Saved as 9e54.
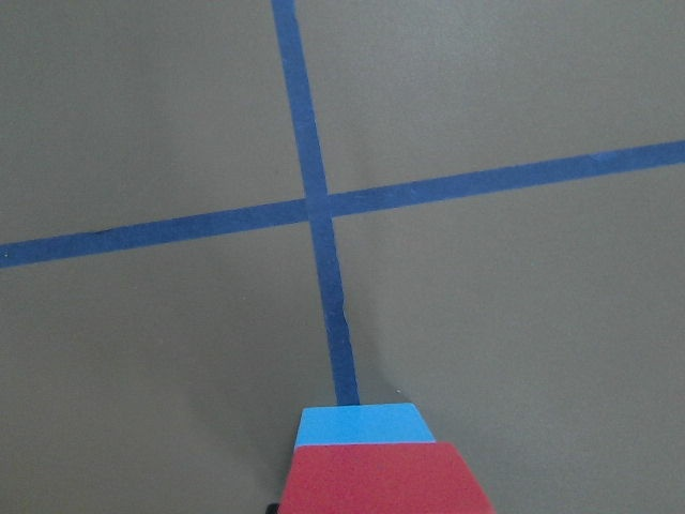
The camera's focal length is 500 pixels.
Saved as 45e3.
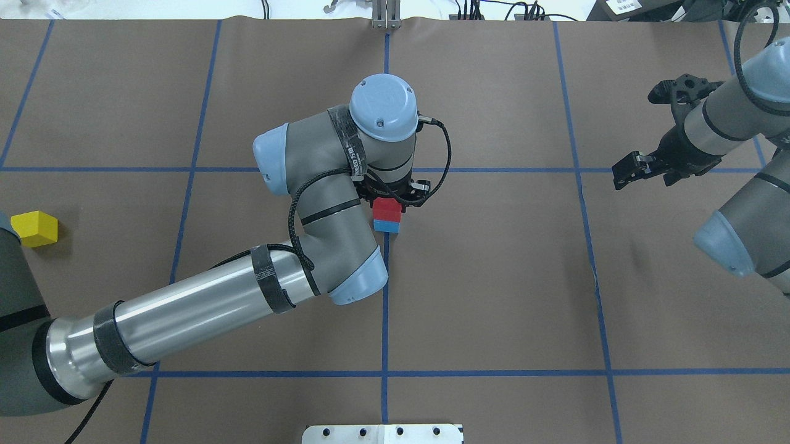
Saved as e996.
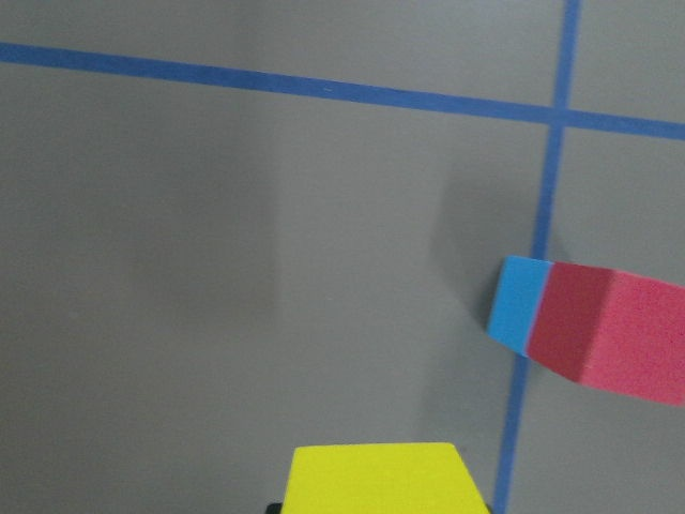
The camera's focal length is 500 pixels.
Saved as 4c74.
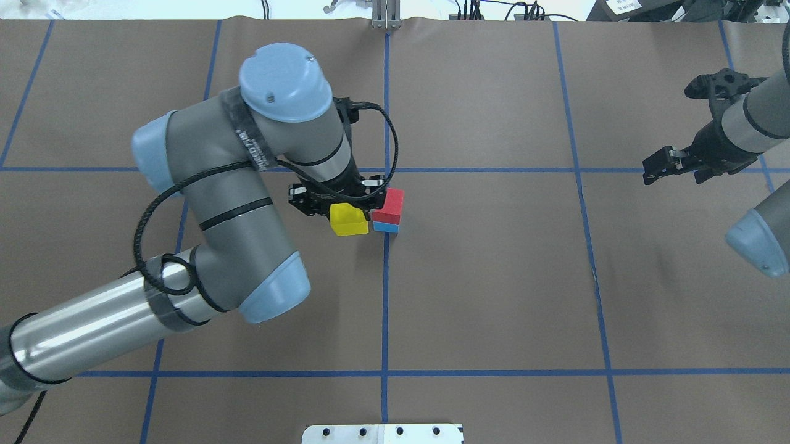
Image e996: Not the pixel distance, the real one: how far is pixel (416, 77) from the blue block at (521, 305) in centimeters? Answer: about 13.9 centimetres
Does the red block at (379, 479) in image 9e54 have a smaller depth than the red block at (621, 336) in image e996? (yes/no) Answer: yes
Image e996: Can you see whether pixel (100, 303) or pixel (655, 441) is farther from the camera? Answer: pixel (655, 441)
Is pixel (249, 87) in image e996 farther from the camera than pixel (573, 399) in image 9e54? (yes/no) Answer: yes
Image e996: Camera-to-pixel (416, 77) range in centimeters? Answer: about 28.0 centimetres
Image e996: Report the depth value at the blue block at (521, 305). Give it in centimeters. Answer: about 26.6 centimetres
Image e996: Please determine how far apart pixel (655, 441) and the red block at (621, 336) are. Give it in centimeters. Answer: about 15.8 centimetres
